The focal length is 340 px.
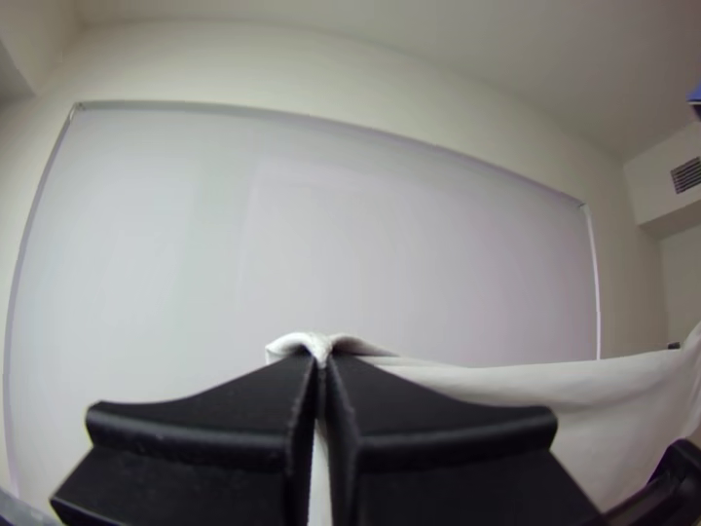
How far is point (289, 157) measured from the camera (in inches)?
29.08

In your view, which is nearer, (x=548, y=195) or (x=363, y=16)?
(x=363, y=16)

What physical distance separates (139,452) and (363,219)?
0.72m

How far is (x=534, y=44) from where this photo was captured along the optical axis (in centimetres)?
77.7

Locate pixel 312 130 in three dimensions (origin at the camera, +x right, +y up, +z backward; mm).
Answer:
(-88, 322, -766)

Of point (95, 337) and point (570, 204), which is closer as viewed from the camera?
point (95, 337)

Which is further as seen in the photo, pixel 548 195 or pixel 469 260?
pixel 548 195

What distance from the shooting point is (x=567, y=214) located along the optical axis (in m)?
0.91

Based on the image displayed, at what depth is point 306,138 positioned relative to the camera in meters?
0.76

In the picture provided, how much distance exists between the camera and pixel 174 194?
664 millimetres

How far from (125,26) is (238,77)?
21.60 inches

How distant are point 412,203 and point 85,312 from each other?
79.8 centimetres

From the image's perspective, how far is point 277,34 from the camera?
822mm

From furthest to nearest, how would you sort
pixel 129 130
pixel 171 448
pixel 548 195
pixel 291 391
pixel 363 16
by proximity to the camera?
pixel 548 195 → pixel 363 16 → pixel 129 130 → pixel 291 391 → pixel 171 448

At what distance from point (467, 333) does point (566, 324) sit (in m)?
0.37

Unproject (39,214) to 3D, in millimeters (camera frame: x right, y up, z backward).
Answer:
(-778, 128, -570)

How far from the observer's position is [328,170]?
75.1 cm

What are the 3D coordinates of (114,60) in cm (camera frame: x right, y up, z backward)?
(-70.0, 62.9, -69.5)

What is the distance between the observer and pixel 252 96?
753 millimetres

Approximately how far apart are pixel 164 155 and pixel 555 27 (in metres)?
1.19

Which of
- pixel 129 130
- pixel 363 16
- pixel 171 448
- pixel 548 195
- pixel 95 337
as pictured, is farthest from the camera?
pixel 548 195

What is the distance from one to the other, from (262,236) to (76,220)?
470 mm

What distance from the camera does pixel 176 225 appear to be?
0.65 meters
